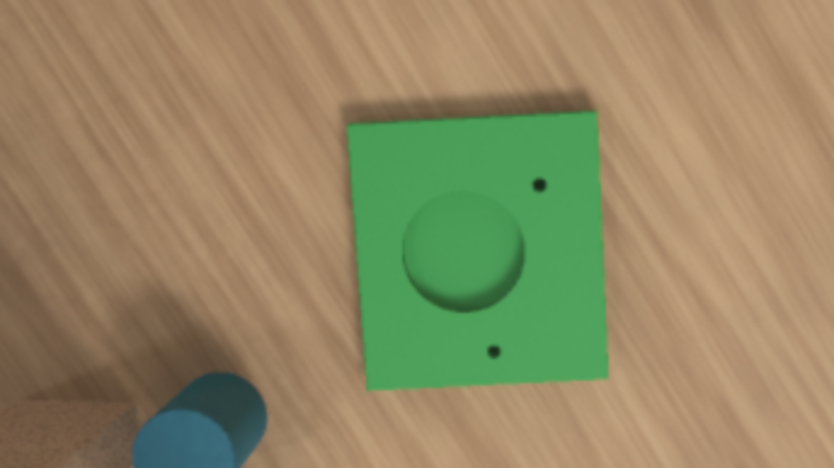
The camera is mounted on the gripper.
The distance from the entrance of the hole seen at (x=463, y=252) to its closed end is 0.5 centimetres.
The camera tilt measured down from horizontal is 80 deg.
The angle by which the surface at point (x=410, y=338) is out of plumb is 90 deg.
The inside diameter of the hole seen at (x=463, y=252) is 3.7 centimetres.
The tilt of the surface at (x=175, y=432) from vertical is 90 deg.
